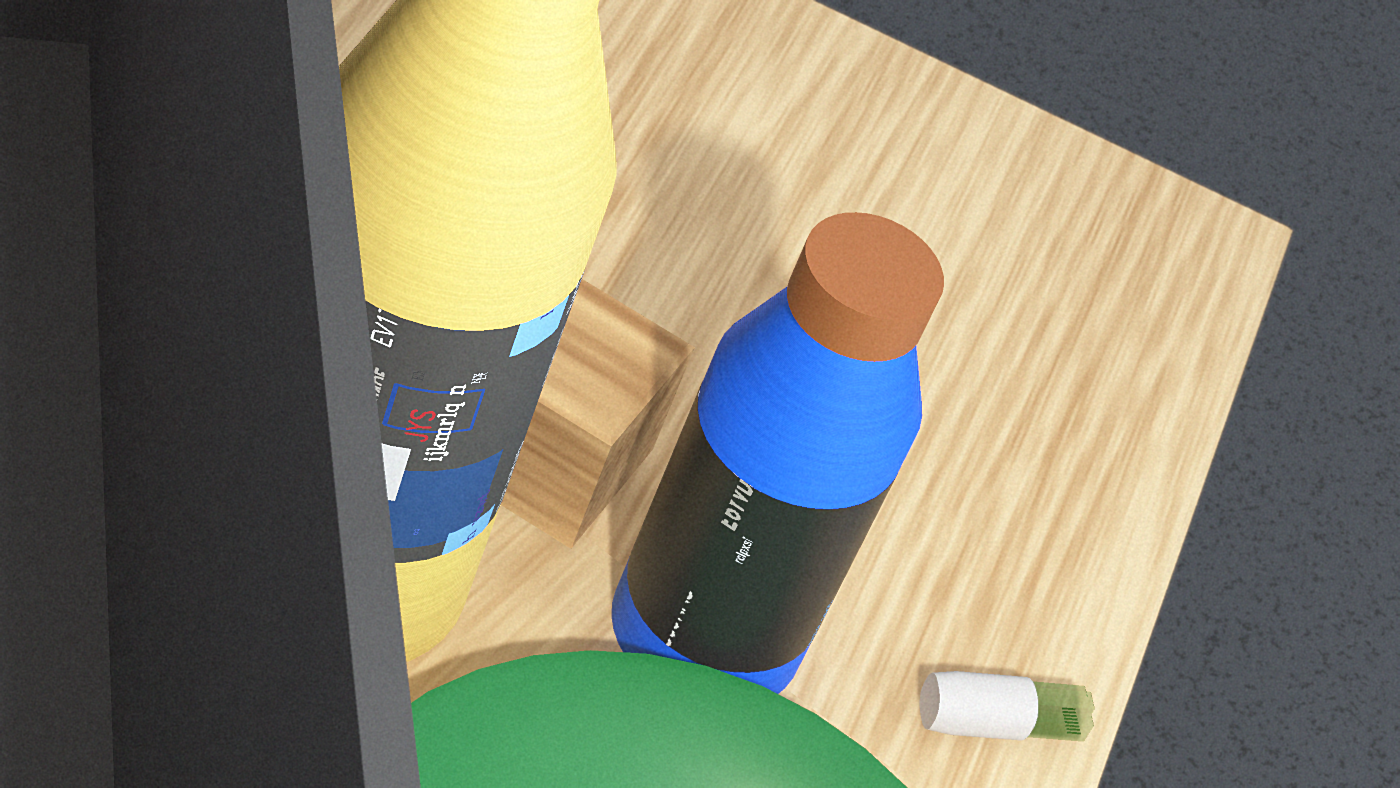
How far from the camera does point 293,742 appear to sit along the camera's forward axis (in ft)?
1.359

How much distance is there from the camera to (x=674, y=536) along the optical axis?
25.22 inches

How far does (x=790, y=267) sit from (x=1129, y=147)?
135.4cm

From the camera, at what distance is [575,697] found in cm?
64.1

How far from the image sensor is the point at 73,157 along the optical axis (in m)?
0.725

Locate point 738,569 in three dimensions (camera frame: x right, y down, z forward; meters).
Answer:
(0.008, 0.038, 0.633)

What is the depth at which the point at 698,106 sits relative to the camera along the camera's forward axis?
31.80 inches

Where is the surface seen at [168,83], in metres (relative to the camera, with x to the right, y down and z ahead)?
(-0.109, -0.063, 0.592)

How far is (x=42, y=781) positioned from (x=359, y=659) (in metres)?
0.250

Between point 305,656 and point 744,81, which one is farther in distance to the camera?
point 744,81

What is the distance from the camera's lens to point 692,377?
73.8 cm

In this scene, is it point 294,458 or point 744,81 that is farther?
point 744,81

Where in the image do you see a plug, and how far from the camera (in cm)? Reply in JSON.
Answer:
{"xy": [1004, 707], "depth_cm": 67.7}

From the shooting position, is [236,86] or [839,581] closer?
[236,86]

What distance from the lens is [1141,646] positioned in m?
0.720

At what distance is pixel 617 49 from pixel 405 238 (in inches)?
10.83

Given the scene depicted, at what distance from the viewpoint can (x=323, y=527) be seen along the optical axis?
0.402m

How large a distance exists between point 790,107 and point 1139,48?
1399 millimetres
